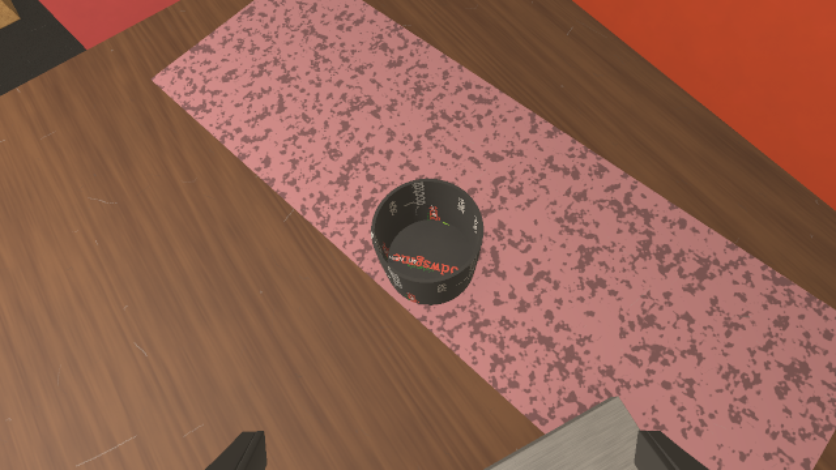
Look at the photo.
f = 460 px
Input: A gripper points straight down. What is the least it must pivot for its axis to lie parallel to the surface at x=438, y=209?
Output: Roughly 1 degree.
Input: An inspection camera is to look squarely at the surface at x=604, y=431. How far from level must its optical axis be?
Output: Roughly 90 degrees.
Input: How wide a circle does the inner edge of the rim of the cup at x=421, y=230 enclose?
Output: Roughly 7.7 centimetres.
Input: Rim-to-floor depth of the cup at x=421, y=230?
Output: Roughly 6.9 centimetres.
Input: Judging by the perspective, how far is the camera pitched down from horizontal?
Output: Roughly 68 degrees.
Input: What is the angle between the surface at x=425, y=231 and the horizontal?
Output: Roughly 0 degrees.
